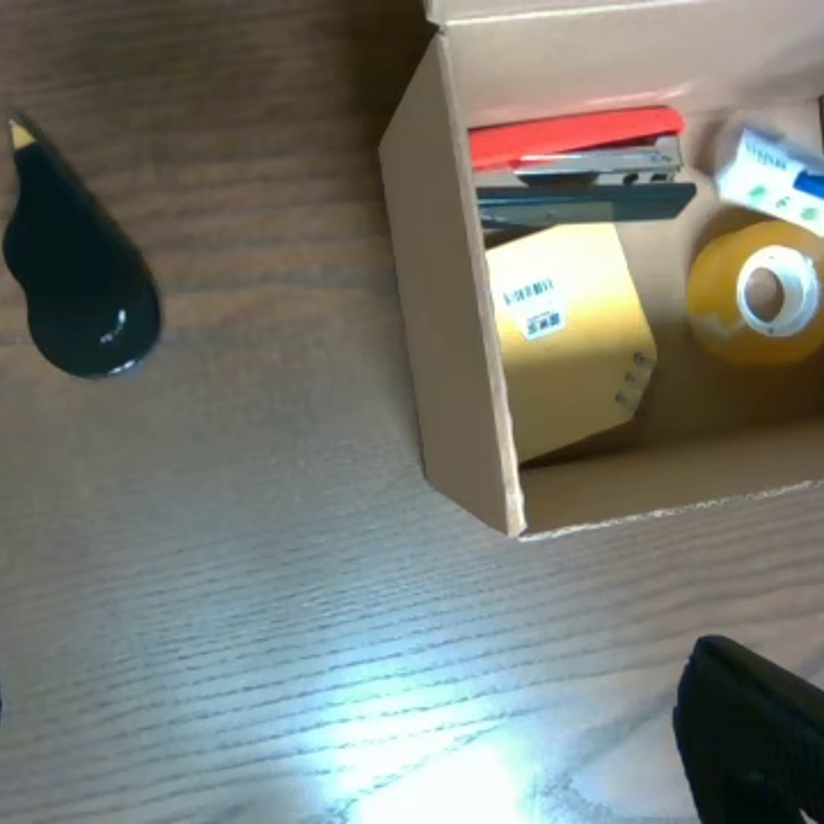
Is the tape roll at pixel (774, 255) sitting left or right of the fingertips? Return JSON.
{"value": "right"}
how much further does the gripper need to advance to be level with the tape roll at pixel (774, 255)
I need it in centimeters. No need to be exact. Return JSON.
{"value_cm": 21}
